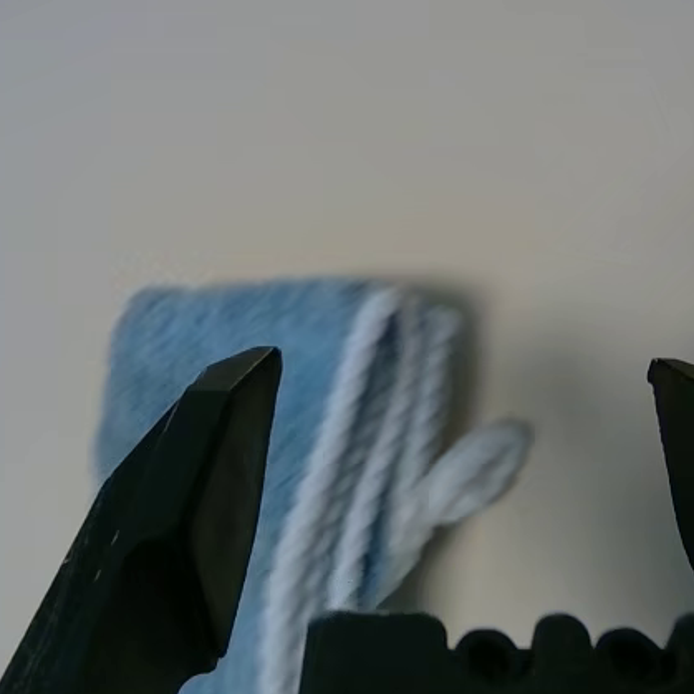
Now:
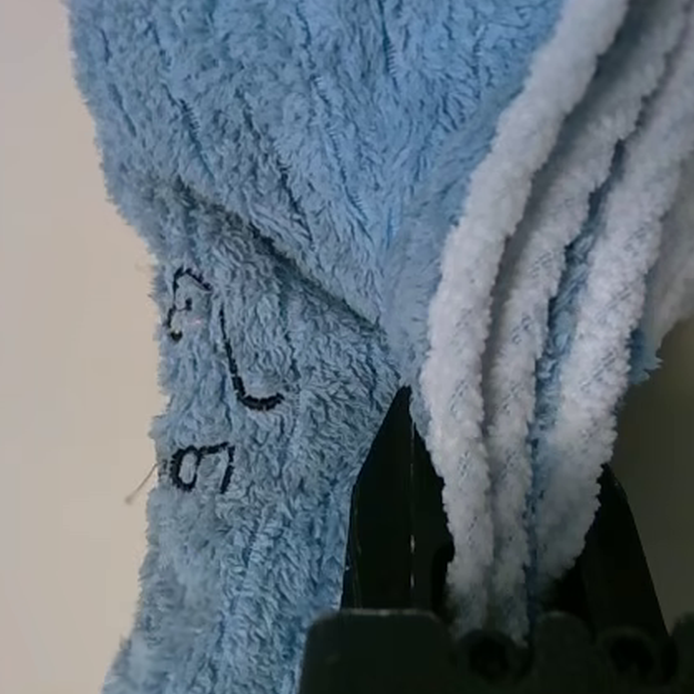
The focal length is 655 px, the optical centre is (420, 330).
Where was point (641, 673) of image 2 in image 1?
on the gripper
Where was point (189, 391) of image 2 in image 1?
hidden
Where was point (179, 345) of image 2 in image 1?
hidden
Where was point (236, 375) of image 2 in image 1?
hidden
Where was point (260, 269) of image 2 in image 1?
hidden
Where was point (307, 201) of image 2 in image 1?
hidden
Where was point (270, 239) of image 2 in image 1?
hidden
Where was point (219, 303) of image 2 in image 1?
hidden
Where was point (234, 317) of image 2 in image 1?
hidden
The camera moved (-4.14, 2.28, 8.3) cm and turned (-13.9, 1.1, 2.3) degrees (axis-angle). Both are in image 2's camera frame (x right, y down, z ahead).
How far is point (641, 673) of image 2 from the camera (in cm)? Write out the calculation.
Match in image 1: it moves with the camera, so can't triangulate
Estimated depth ≈ 6.5 cm
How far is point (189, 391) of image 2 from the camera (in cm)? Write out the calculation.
Match in image 1: hidden, so can't triangulate
Estimated depth ≈ 13.3 cm
